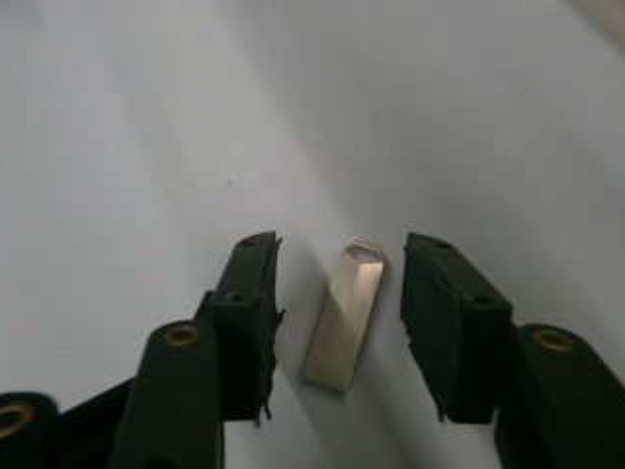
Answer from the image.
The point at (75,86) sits 146 millimetres from the camera.
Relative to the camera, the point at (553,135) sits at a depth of 130 millimetres.
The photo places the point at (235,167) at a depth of 131 millimetres.
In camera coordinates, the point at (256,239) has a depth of 93 millimetres.
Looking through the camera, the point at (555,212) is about 121 millimetres away.
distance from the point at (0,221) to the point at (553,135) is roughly 171 millimetres
